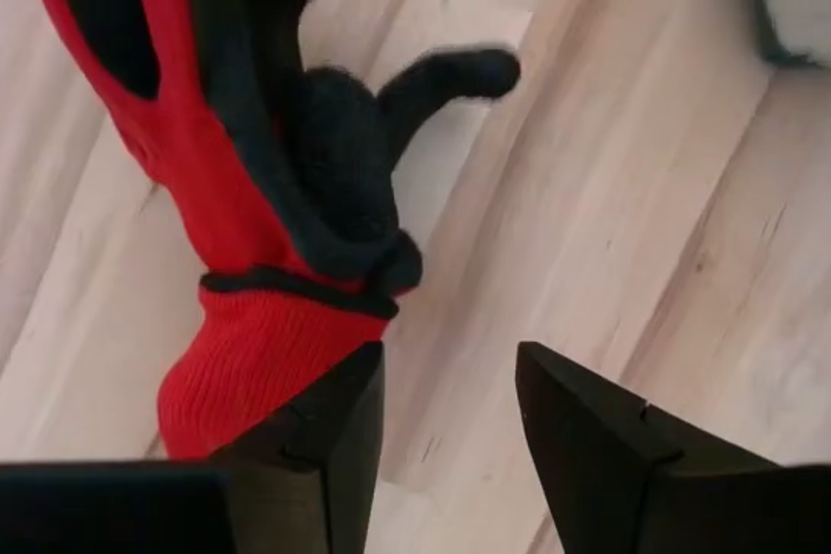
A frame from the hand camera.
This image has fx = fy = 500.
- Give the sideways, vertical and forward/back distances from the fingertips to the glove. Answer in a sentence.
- From the current fingertip position, the glove is reached by moving 1.6 in left, 1.9 in up and 0.5 in forward.
